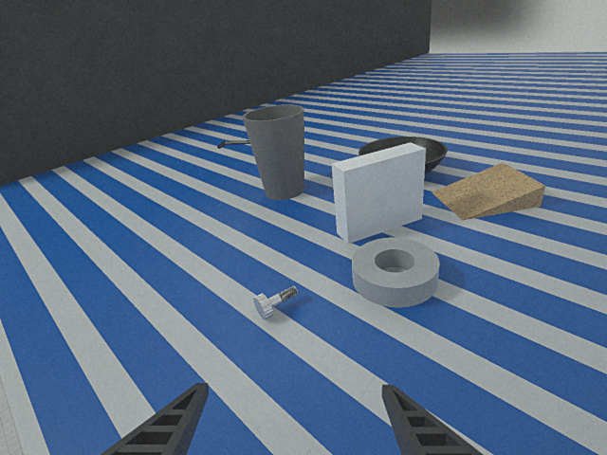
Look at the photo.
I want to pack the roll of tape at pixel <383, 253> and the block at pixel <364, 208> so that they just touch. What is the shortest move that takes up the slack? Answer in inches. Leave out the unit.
1.3
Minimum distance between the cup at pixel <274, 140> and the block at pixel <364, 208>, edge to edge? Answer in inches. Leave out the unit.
3.8
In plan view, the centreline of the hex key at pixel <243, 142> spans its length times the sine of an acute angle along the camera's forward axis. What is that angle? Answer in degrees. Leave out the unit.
15
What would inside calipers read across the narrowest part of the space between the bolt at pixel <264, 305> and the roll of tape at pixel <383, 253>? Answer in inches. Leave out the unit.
1.9
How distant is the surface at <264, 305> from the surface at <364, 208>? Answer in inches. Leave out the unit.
5.5
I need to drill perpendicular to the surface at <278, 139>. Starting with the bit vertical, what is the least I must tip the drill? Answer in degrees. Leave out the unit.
84
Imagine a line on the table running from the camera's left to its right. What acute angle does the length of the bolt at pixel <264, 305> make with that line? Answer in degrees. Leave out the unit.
33
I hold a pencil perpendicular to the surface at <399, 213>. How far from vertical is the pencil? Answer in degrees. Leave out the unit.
90
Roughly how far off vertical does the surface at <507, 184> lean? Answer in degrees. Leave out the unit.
75
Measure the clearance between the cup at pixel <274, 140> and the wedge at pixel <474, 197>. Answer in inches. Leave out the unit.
6.1
